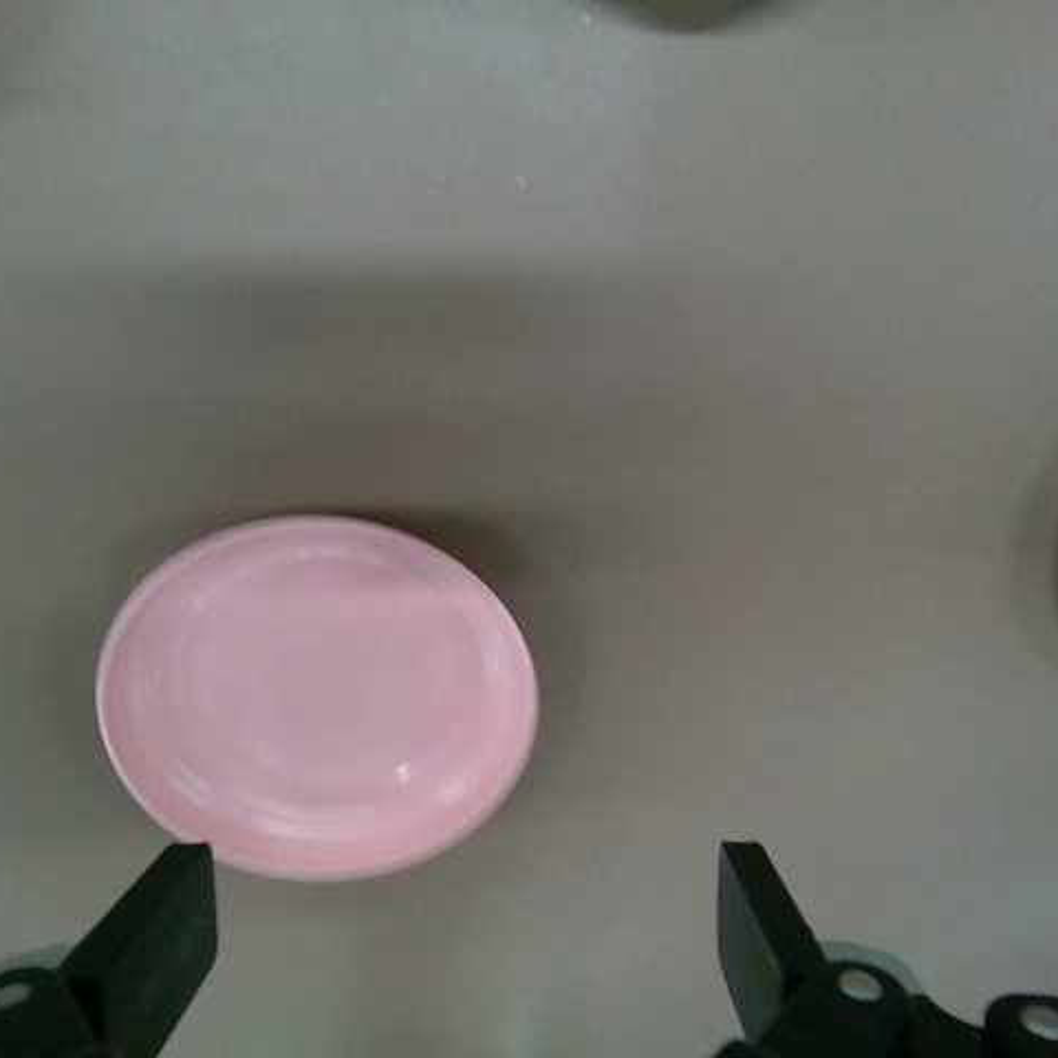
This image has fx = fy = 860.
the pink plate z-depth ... 0.41 m
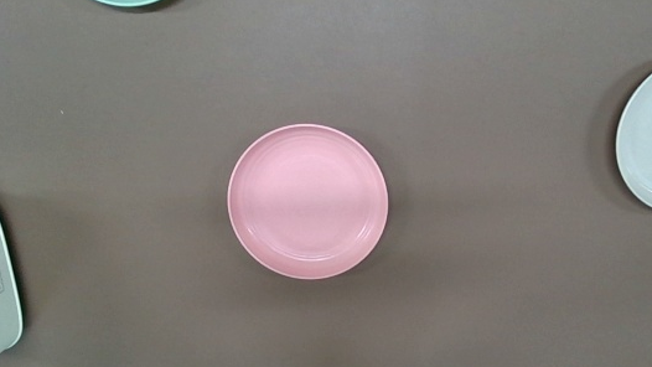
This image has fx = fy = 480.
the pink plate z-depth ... 0.61 m
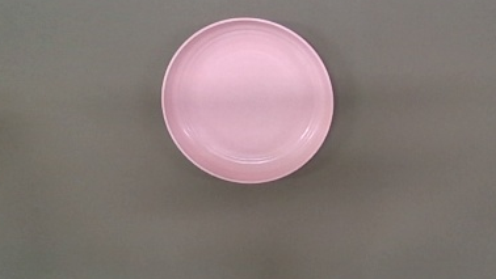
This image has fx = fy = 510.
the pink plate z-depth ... 0.61 m
